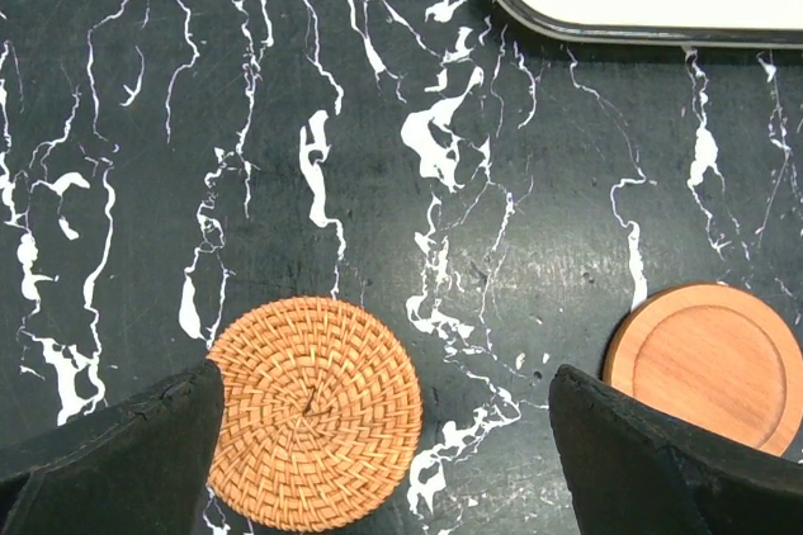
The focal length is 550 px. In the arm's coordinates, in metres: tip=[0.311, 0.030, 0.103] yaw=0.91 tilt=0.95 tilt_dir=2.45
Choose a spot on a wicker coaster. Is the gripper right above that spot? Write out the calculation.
Wicker coaster: at (322, 398)
Going straight down, the gripper lands at: (377, 365)
Offset right in the picture ≈ -0.023 m
Offset up in the picture ≈ -0.014 m
Picture right, in the arm's axes = (cos(yaw), sin(yaw)) = (cos(0.91), sin(0.91)) = (0.614, 0.790)
Picture up, in the arm's axes = (-sin(yaw), cos(yaw)) = (-0.790, 0.614)
Move = offset right · picture right + offset up · picture up = -0.023 · (0.614, 0.790) + (-0.014) · (-0.790, 0.614) = (-0.003, -0.027) m
New position = tip + move = (0.311, 0.030) + (-0.003, -0.027) = (0.308, 0.003) m
Distance to move = √((-0.003)² + (-0.027)²) = 0.027 m
Lined up (within 0.02 m)? 0.027 ≥ 0.02, so no
